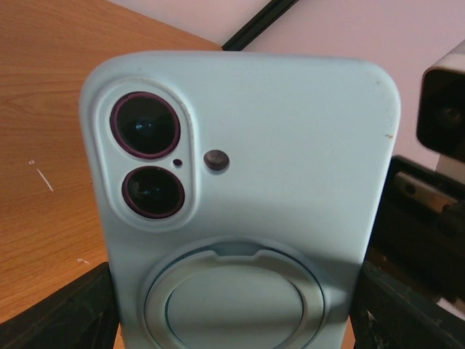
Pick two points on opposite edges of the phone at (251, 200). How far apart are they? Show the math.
True span ≈ 7.0 cm
Edges: (96, 200), (378, 200)
Apparent span = 378 - 96 = 282 px
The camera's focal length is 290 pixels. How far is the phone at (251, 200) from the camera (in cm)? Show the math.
Distance from the camera = focal length · true span / apparent span = 290 · 7.0 / 282 = 7.2 cm
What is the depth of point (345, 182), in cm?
6.9
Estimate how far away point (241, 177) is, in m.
0.067
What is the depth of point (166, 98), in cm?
6.1
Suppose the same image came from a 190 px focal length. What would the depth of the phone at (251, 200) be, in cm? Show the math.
Distance from the camera = focal length · true span / apparent span = 190 · 7.0 / 282 = 4.7 cm
